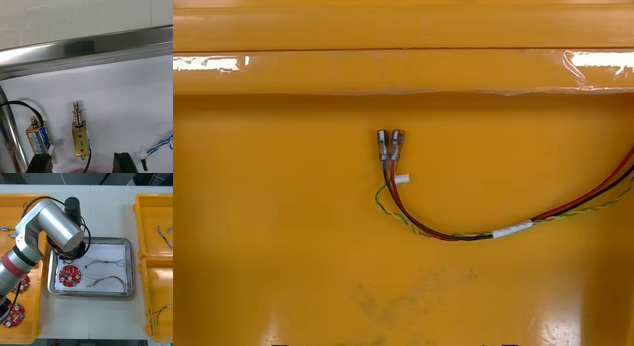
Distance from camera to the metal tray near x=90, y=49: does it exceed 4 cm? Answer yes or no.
Yes.
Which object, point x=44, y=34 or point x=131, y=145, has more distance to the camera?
point x=131, y=145
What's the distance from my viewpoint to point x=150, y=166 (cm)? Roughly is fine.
16
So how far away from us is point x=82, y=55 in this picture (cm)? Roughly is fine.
9
